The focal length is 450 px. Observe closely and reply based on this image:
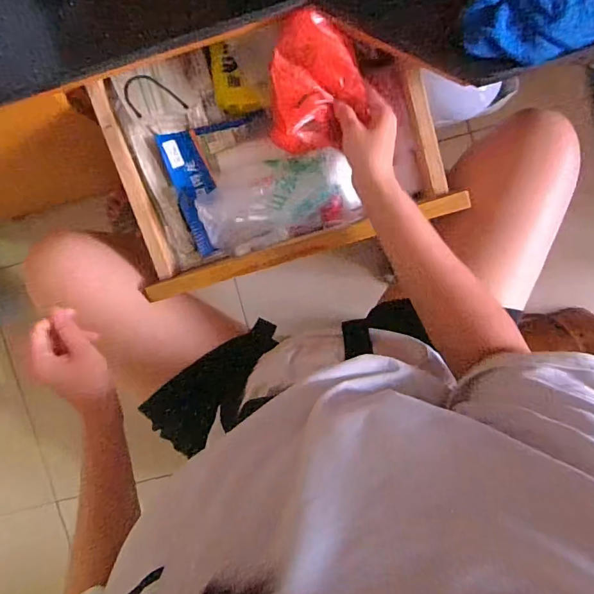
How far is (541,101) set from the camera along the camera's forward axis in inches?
40.06

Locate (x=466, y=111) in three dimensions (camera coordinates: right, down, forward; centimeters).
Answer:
(27.5, -30.1, 72.5)

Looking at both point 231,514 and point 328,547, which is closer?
point 328,547

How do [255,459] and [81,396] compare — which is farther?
[81,396]

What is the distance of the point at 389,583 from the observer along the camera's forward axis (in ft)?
0.76

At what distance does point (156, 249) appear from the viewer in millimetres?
575

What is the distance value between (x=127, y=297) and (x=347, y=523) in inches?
18.09

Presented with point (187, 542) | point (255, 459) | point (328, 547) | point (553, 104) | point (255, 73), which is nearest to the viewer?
point (328, 547)

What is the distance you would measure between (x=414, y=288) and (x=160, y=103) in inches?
14.86

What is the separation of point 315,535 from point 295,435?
0.279ft

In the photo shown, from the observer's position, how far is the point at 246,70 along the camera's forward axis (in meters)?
0.55

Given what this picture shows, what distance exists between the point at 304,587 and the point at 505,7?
1.653 feet

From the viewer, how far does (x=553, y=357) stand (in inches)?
15.69

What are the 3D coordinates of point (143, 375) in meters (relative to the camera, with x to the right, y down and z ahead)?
(-0.216, 0.111, 0.627)

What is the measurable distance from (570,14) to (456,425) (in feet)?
1.32

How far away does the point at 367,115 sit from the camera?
1.675 feet

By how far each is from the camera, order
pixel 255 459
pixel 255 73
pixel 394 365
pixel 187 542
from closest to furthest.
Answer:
pixel 187 542 < pixel 255 459 < pixel 394 365 < pixel 255 73

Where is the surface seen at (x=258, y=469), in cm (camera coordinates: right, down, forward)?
(-2.6, 11.9, 30.7)

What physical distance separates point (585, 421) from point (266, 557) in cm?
22.0

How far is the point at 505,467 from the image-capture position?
0.27m

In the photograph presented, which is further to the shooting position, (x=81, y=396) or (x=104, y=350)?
(x=104, y=350)

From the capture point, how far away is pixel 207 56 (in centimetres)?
57.6

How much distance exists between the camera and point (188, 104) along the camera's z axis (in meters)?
0.56
